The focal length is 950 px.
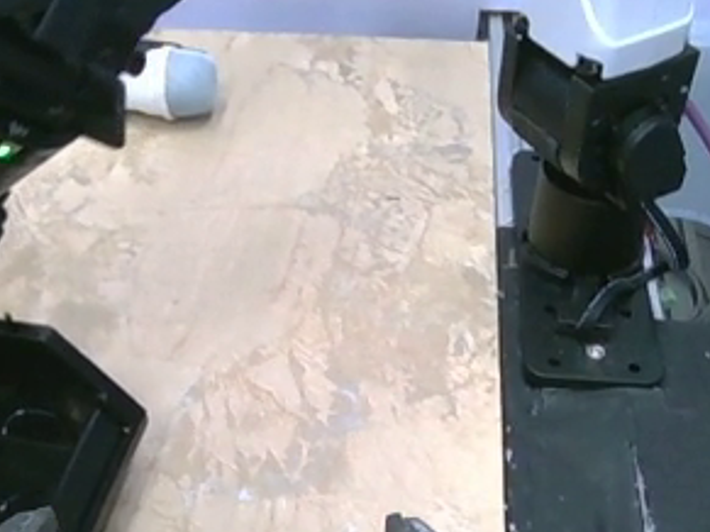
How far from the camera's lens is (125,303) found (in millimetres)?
542

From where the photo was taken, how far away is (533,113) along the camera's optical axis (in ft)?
1.611

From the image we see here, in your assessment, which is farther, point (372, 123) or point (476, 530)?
point (372, 123)

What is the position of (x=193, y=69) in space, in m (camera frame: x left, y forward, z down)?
(0.112, 0.665, -0.133)

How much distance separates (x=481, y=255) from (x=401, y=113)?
0.160 m

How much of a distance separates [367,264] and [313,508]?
0.178 m

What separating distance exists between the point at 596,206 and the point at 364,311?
0.135 m

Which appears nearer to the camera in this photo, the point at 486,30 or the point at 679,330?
the point at 679,330

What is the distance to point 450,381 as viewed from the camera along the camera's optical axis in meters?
0.505

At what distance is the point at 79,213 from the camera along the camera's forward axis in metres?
0.605

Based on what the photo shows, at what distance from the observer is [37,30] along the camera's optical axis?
0.278 metres

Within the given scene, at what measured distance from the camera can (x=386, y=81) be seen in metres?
0.730

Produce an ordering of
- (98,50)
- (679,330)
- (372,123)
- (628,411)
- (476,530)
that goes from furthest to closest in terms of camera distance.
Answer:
(372,123) > (679,330) > (628,411) > (476,530) > (98,50)

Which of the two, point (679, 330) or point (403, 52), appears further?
point (403, 52)

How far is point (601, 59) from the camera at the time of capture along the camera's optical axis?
443 mm

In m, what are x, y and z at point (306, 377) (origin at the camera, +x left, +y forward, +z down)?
(0.026, 0.505, 0.060)

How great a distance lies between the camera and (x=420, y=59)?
0.753 m

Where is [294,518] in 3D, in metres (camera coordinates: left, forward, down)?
(0.029, 0.437, 0.119)

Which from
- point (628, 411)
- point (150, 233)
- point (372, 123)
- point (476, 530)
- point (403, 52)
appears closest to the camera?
point (476, 530)

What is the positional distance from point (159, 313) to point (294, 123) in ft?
0.675

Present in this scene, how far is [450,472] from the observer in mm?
461

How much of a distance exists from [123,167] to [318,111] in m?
0.147

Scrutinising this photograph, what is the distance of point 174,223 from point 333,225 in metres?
0.099
